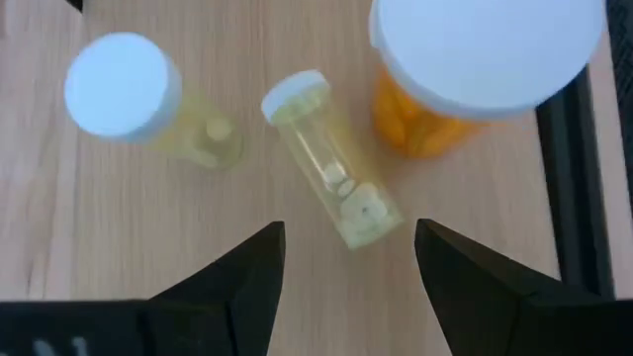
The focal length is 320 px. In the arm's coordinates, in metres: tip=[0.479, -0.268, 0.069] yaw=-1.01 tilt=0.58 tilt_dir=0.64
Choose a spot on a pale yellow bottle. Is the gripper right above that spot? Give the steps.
Pale yellow bottle: pixel (129, 104)
Going straight down, the gripper lands at: (345, 240)
Error right in the image ~ -0.055 m
Error up in the image ~ 0.029 m
Image right, in the arm's axes = (cos(yaw), sin(yaw)) = (cos(-1.01), sin(-1.01)) = (0.532, -0.847)
Image up, in the arm's axes = (-sin(yaw), cos(yaw)) = (0.847, 0.532)
Move = error right * image right + error up * image up = -0.055 * (0.532, -0.847) + 0.029 * (0.847, 0.532) = (-0.005, 0.062) m
Target = tip + move = (0.479, -0.268) + (-0.005, 0.062) = (0.474, -0.206) m
Distance to move = sqrt((-0.005)**2 + 0.062**2) = 0.062 m
Lined up (within 0.02 m)? 0.062 >= 0.02, so no
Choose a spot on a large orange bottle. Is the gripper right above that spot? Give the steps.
Large orange bottle: pixel (482, 55)
Going straight down, the gripper lands at: (345, 240)
Error right in the image ~ 0.025 m
Error up in the image ~ 0.035 m
Image right, in the arm's axes = (cos(yaw), sin(yaw)) = (cos(-1.01), sin(-1.01)) = (0.532, -0.847)
Image up, in the arm's axes = (-sin(yaw), cos(yaw)) = (0.847, 0.532)
Move = error right * image right + error up * image up = 0.025 * (0.532, -0.847) + 0.035 * (0.847, 0.532) = (0.043, -0.003) m
Target = tip + move = (0.479, -0.268) + (0.043, -0.003) = (0.522, -0.271) m
Distance to move = sqrt(0.043**2 + (-0.003)**2) = 0.043 m
Lined up (within 0.02 m)? 0.043 >= 0.02, so no
